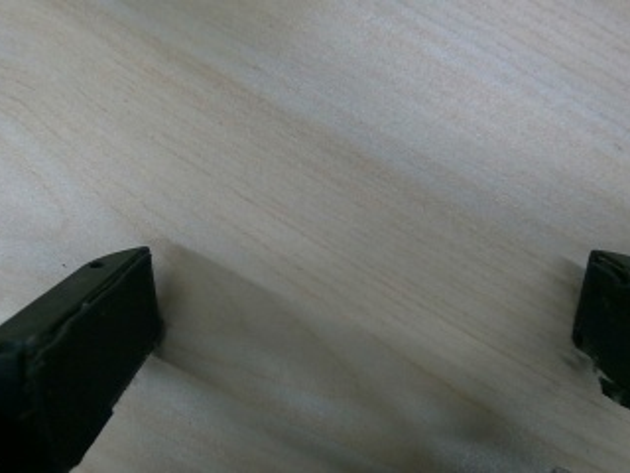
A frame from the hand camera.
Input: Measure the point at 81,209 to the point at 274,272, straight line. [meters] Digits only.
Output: 0.048
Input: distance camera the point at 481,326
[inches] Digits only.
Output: 3.9
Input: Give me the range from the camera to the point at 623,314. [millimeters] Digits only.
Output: 73
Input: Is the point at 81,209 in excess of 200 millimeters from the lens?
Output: Nope.
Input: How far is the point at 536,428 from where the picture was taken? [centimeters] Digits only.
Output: 9.9
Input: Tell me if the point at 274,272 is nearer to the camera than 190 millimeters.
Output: Yep.
